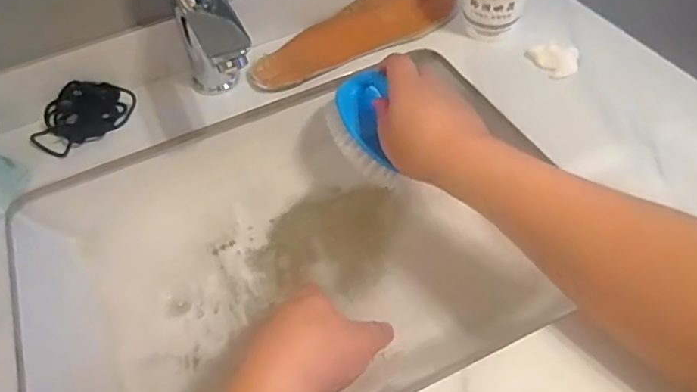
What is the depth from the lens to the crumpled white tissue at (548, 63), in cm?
54.9
